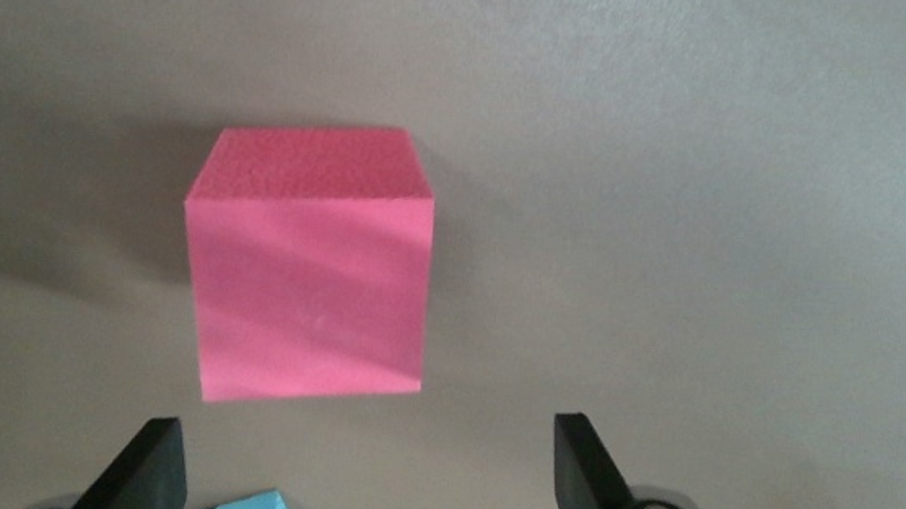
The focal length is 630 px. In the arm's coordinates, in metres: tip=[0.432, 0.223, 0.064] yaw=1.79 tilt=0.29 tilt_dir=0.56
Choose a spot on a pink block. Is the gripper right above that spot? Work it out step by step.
Pink block: at (308, 220)
Where the gripper would land: (368, 396)
Offset right in the picture: about -0.012 m
Offset up in the picture: about 0.054 m
Picture right, in the arm's axes = (cos(yaw), sin(yaw)) = (cos(1.79), sin(1.79)) = (-0.217, 0.976)
Picture up, in the arm's axes = (-sin(yaw), cos(yaw)) = (-0.976, -0.217)
Move = offset right * picture right + offset up * picture up = -0.012 * (-0.217, 0.976) + 0.054 * (-0.976, -0.217) = (-0.050, -0.023) m
New position = tip + move = (0.432, 0.223) + (-0.050, -0.023) = (0.382, 0.200) m
Distance to move = sqrt((-0.050)^2 + (-0.023)^2) = 0.055 m
Lined up (within 0.02 m)? 0.055 >= 0.02, so no
